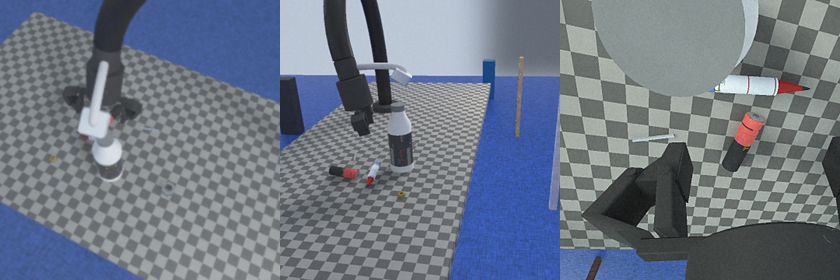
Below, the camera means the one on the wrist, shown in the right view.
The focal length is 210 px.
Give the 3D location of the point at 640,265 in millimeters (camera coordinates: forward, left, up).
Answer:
(2092, 511, -1148)

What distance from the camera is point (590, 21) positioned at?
0.188 metres

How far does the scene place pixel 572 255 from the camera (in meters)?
1.987

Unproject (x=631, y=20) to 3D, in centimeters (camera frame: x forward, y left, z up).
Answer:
(4.6, 1.3, 2.4)

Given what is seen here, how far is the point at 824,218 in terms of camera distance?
32.0 cm

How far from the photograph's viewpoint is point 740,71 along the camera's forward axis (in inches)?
7.87

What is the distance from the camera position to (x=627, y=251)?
6.442 feet

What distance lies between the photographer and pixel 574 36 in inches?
7.70

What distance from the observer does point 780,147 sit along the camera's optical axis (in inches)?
9.67

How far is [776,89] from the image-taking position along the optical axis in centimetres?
19.0

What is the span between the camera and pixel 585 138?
250mm
